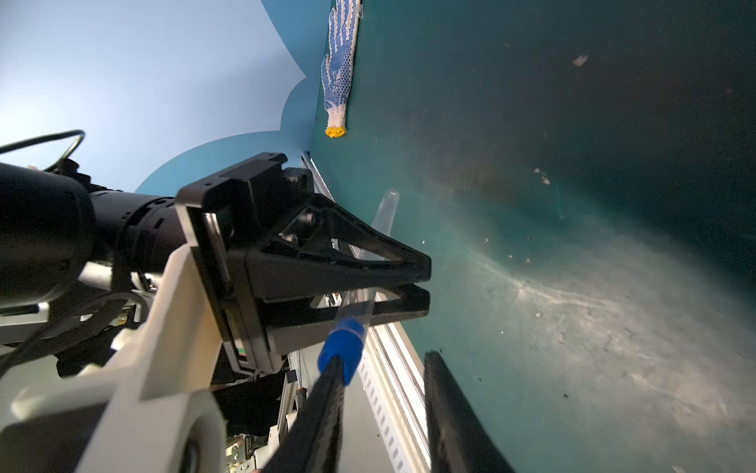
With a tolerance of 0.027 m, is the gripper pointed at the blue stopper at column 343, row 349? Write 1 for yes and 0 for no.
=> 1
